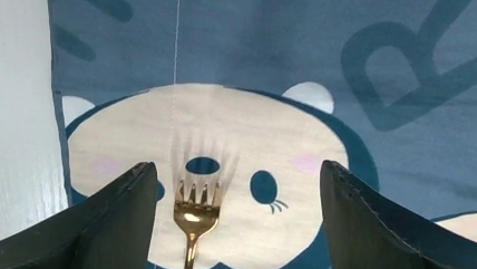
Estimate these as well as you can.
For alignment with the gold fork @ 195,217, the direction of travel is left.
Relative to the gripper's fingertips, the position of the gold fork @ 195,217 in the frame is lower.
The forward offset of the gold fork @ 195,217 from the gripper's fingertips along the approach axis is 0.023 meters.
